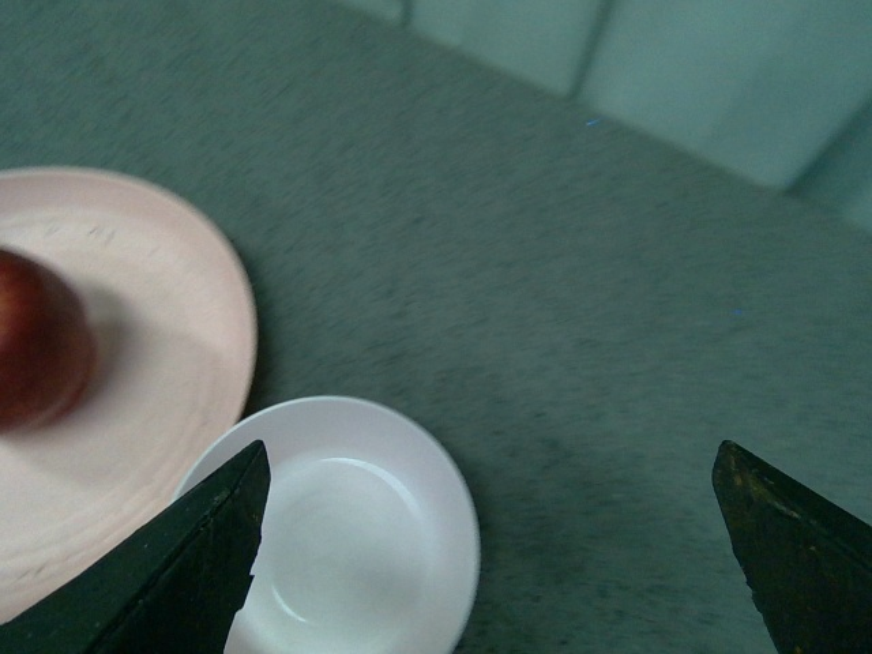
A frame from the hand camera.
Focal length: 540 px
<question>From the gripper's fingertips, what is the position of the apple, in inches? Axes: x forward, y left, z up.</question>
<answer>(4.9, 6.7, 0.8)</answer>
